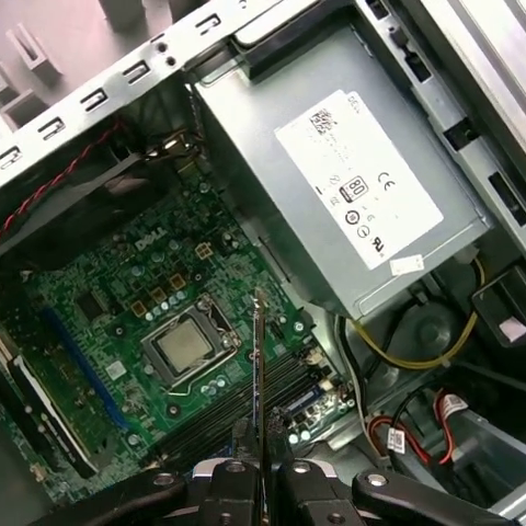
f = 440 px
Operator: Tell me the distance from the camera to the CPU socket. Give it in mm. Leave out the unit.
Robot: 336
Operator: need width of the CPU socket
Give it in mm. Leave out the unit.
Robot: 66
